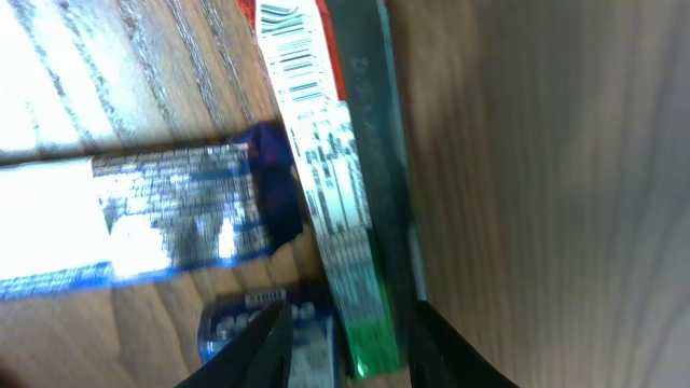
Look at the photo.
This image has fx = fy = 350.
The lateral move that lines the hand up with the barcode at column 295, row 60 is 1.1 cm left.
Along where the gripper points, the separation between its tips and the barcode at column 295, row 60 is 1.7 cm.
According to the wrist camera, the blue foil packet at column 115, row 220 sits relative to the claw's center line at 3.0 cm up.
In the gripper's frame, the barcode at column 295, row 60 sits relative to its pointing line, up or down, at 6.4 cm up.
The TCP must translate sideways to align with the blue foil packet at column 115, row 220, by 5.5 cm left.
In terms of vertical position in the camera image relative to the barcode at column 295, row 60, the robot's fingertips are further down.
